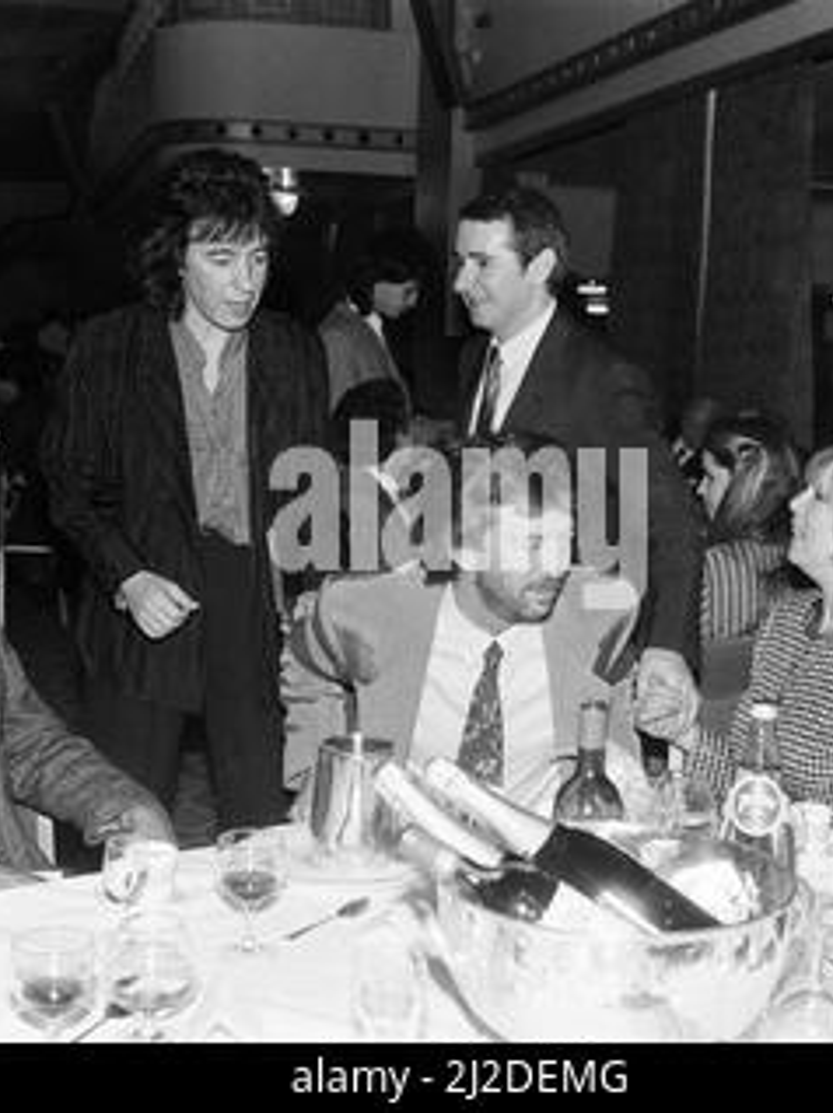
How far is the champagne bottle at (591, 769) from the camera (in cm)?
189.7
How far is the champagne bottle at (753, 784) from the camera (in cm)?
177.5
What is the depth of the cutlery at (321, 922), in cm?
169.0
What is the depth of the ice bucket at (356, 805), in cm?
182.7
